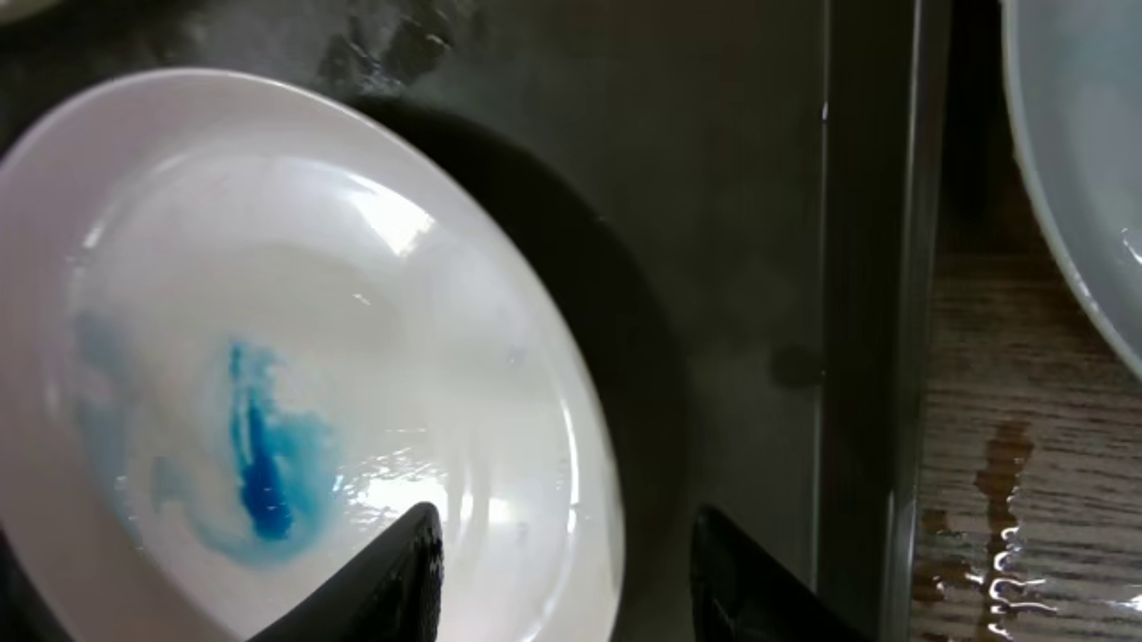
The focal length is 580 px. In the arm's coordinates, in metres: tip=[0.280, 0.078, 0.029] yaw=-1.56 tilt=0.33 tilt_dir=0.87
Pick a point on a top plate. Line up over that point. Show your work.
Top plate: at (295, 364)
Spot straight below the gripper: (605, 444)
Offset right in the image: about -0.081 m
Offset up in the image: about 0.012 m
Image right, in the arm's axes = (cos(yaw), sin(yaw)) = (cos(-1.56), sin(-1.56)) = (0.011, -1.000)
Image up, in the arm's axes = (-sin(yaw), cos(yaw)) = (1.000, 0.011)
Move = offset right * image right + offset up * image up = -0.081 * (0.011, -1.000) + 0.012 * (1.000, 0.011) = (0.011, 0.081) m
New position = tip + move = (0.280, 0.078) + (0.011, 0.081) = (0.291, 0.159) m
Length of the move = sqrt(0.011^2 + 0.081^2) = 0.082 m
Already lined up (within 0.02 m)? 0.082 >= 0.02, so no
